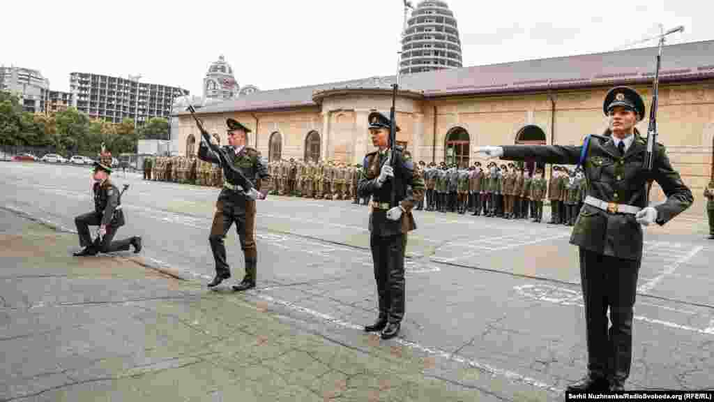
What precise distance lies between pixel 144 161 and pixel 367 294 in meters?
38.7

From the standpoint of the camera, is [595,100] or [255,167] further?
[595,100]

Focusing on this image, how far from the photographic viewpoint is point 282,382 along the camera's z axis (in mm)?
3613

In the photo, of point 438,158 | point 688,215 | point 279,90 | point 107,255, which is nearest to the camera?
point 107,255

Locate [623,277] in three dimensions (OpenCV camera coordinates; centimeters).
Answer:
(187, 53, 359)

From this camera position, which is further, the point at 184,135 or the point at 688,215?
the point at 184,135

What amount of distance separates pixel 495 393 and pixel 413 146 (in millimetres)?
27444

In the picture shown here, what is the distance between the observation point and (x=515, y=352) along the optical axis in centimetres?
446

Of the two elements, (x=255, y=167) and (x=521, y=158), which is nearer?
(x=521, y=158)

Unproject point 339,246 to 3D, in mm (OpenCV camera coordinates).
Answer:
(-344, 920, 10312)

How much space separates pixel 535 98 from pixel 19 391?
2679cm

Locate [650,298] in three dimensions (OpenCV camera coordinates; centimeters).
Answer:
(382, 126, 665)

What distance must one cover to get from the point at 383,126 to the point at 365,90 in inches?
961

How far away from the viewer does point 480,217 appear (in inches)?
754

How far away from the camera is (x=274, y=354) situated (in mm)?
4164

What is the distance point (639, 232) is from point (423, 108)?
2792cm

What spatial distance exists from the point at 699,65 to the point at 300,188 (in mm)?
19741

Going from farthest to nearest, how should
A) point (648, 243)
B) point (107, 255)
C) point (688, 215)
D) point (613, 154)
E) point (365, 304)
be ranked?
point (688, 215) → point (648, 243) → point (107, 255) → point (365, 304) → point (613, 154)

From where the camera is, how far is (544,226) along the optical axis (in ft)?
54.2

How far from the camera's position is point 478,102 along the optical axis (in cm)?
2877

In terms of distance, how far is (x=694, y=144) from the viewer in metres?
22.4

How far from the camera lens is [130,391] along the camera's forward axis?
3361 millimetres

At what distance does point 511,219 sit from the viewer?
1864 centimetres
